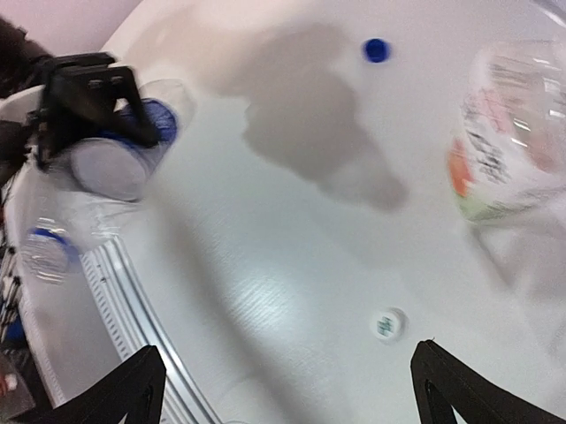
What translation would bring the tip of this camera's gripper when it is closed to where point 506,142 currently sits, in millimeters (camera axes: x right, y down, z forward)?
(111, -87, 28)

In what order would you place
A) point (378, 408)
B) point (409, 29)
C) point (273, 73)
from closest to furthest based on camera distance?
point (378, 408) < point (409, 29) < point (273, 73)

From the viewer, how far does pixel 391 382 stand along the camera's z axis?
0.27 m

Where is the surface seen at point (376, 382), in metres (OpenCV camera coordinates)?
(0.096, 0.179, 0.271)

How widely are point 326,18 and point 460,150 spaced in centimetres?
27.7

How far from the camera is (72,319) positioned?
0.49 meters

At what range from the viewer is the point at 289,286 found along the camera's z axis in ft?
1.06

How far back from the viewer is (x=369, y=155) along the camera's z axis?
311 millimetres

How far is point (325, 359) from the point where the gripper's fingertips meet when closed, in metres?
0.23

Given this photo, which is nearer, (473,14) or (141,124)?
(141,124)

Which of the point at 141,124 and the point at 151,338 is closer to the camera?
the point at 141,124

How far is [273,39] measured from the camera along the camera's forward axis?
0.39m

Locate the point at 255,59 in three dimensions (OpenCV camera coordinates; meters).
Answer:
(-0.042, -0.216, 0.392)

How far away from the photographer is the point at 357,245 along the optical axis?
11.90 inches

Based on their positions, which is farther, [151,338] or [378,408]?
[151,338]

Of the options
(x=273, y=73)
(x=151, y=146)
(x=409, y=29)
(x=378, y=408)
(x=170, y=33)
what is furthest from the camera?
(x=170, y=33)

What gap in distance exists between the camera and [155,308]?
397mm

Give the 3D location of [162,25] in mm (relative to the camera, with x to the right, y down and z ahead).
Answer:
(-254, -386, 510)

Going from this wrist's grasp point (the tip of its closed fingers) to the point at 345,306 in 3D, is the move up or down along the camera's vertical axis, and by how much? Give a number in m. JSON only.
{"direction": "down", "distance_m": 0.047}

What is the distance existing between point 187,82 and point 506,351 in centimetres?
55.8

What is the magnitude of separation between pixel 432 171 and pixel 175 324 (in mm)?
373

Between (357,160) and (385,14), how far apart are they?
21.2 cm

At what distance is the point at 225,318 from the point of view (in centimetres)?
35.0

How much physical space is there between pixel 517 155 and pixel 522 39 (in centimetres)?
29.3

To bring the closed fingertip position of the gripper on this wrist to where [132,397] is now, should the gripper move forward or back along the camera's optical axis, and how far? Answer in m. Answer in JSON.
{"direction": "back", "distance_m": 0.023}

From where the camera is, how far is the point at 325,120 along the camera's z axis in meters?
0.34

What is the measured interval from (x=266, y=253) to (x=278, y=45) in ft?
0.93
